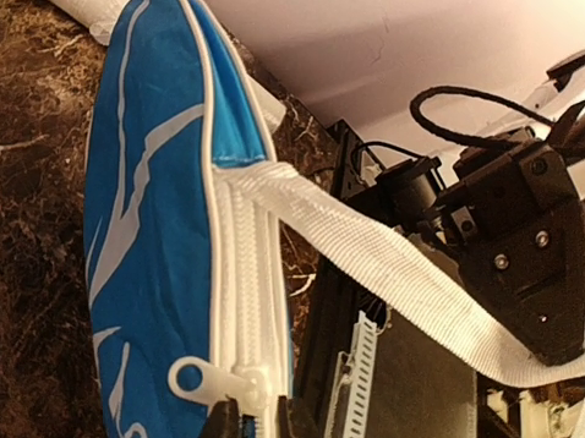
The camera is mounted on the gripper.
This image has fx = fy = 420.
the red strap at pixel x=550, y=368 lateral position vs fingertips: Not in the image.
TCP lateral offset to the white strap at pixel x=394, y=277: 3.8 centimetres to the right.
